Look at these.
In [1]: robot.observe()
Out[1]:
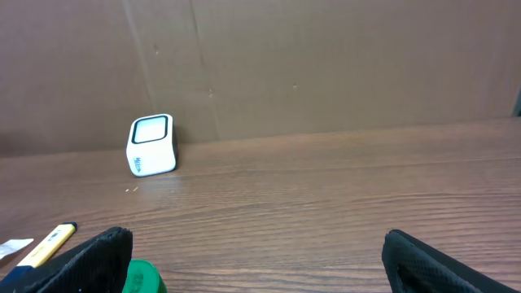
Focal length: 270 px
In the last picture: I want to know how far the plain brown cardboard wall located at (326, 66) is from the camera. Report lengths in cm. 55.6cm.
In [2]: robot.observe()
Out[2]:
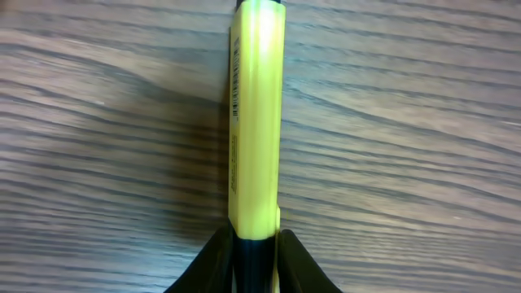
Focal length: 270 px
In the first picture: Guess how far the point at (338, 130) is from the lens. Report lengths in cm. 61.4cm.
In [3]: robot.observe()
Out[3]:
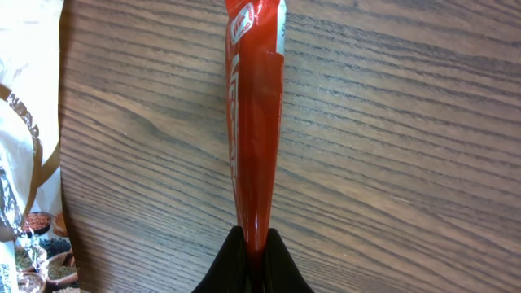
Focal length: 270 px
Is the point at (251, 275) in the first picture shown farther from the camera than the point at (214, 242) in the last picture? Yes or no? Yes.
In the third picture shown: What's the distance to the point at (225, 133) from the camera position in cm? 16.5cm.
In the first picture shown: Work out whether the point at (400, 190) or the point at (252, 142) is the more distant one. The point at (252, 142).
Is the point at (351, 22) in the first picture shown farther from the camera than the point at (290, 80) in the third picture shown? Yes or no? Yes.
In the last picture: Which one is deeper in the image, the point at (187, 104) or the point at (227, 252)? The point at (187, 104).
